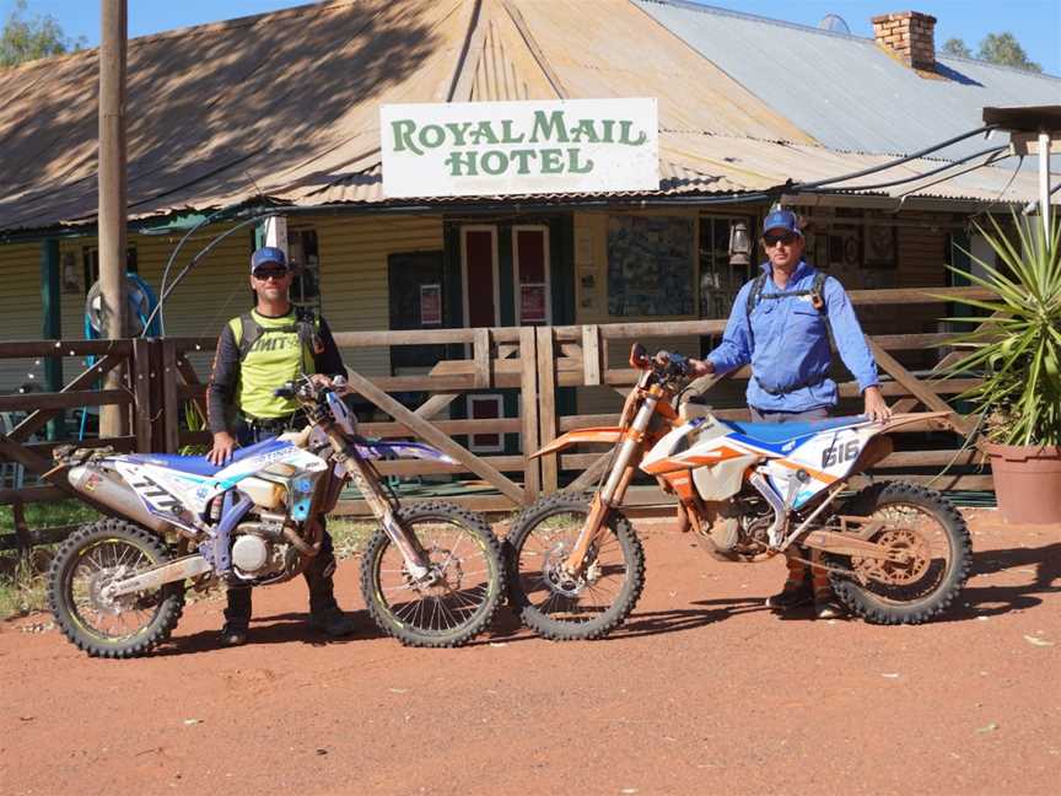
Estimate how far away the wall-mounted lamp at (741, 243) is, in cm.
1221.1
